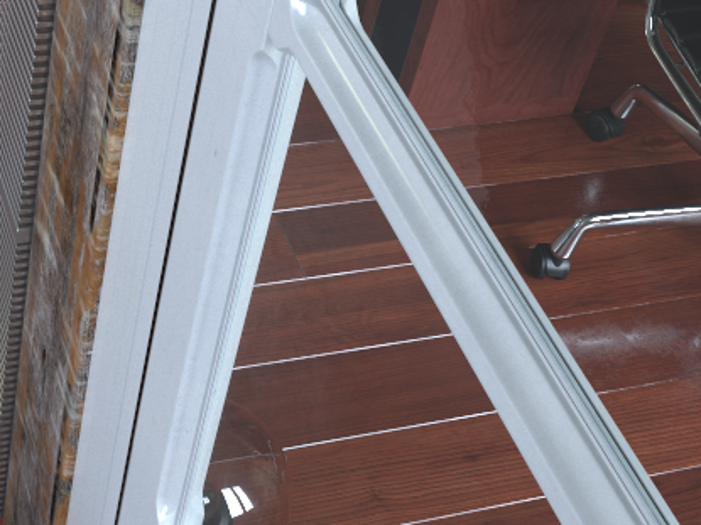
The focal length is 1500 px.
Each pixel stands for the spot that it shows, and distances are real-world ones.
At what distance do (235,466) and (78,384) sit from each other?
0.29m

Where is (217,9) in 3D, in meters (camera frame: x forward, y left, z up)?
(0.77, 0.07, 0.13)

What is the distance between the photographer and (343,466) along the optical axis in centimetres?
73

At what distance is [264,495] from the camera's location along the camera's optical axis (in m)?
0.84

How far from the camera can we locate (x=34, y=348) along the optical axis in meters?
1.25

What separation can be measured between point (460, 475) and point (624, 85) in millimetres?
203

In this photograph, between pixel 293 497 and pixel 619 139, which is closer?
pixel 619 139

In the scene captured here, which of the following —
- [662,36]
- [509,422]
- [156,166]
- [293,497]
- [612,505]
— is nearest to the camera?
[662,36]

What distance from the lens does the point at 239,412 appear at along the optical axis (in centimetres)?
86

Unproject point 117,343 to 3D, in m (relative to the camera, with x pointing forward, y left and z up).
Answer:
(1.03, 0.16, -0.06)

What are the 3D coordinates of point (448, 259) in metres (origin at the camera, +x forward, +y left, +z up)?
(0.59, -0.04, 0.00)

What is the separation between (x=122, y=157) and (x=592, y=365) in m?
0.51

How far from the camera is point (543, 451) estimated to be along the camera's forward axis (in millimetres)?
536

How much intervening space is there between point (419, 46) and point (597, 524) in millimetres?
201

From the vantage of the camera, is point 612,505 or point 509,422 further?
point 509,422

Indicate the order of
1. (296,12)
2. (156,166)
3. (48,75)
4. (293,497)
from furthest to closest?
1. (48,75)
2. (156,166)
3. (293,497)
4. (296,12)

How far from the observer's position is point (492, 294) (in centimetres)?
57

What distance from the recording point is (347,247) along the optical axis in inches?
27.4

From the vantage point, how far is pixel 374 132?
0.64m

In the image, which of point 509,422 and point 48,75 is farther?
point 48,75

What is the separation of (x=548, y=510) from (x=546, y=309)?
76mm

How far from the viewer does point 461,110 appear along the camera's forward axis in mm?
581

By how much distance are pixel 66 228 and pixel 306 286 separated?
40 cm
